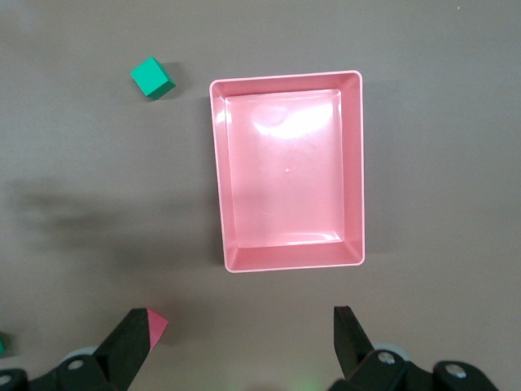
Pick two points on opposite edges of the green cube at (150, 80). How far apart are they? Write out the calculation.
Actual span ~ 5.4 cm
Edges: (140, 88), (164, 70)
Span in pixels = sqrt((164 - 140)**2 + (88 - 70)**2) = 30 px
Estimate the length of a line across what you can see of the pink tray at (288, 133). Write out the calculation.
Actual span ~ 24.6 cm
Edges: (217, 177), (363, 167)
Span in pixels = sqrt((363 - 217)**2 + (177 - 167)**2) = 146 px
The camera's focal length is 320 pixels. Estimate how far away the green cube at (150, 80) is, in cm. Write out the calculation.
Depth = focal length * actual span / span in pixels = 320 * 5.4 / 30 = 57.6 cm
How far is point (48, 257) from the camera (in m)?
0.653
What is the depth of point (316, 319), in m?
0.667
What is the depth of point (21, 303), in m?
0.671
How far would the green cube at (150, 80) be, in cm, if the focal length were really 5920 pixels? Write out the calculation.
Depth = focal length * actual span / span in pixels = 5920 * 5.4 / 30 = 1065.6 cm
